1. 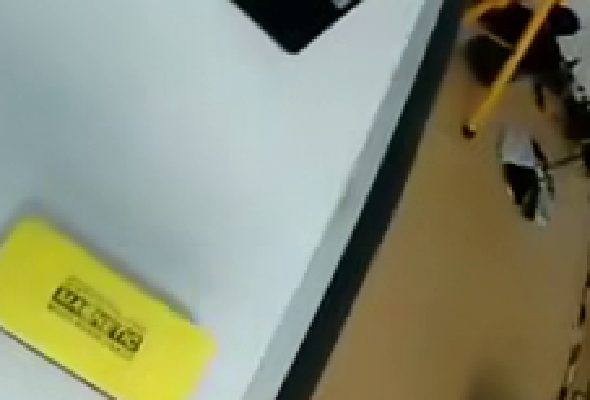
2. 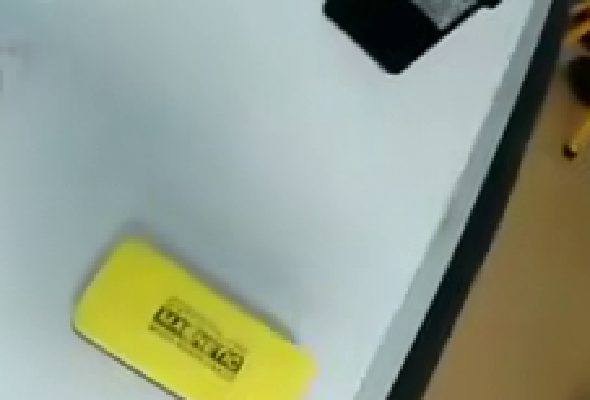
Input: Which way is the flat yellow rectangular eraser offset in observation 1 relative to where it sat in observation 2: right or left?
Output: left
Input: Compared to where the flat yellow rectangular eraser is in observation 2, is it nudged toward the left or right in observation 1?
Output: left
